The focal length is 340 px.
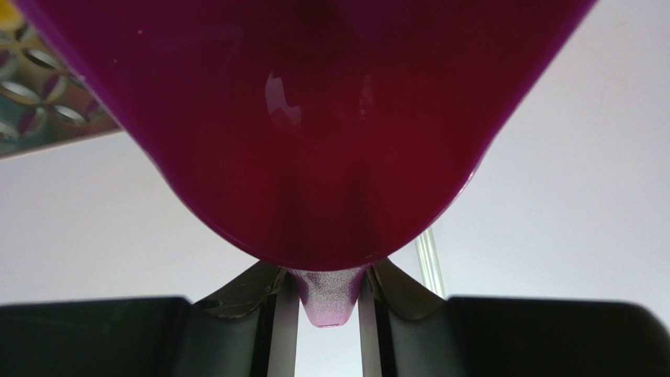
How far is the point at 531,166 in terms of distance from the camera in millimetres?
500

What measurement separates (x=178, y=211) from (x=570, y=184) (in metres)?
0.556

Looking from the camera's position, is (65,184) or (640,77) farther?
(65,184)

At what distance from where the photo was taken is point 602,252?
463 mm

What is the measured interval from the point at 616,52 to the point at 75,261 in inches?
28.48

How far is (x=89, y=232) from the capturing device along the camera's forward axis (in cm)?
46.8

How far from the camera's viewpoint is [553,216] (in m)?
0.500

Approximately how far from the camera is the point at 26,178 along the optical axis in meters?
0.434

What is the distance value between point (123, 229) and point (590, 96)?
0.639m

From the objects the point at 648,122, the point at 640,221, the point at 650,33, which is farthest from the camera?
the point at 640,221

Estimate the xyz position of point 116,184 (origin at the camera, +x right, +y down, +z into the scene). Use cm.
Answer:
(-30.5, -0.4, 47.7)

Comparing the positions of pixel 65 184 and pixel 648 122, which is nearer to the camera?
pixel 648 122

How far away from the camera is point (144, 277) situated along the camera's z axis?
0.477 meters

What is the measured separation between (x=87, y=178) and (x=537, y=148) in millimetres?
638

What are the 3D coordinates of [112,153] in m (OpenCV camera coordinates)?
(-0.306, -0.047, 0.469)

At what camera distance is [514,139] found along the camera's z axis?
1.649ft

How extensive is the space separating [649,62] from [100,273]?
715mm

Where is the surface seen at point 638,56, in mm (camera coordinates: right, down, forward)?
(328, -139, 357)

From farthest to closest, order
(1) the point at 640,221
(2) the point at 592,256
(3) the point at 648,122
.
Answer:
(2) the point at 592,256 > (1) the point at 640,221 > (3) the point at 648,122

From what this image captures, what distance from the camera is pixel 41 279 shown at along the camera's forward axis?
45.7 centimetres

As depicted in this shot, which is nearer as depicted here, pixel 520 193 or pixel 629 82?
pixel 629 82

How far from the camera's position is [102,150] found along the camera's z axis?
46.4cm

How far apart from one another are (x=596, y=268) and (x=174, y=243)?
0.609m
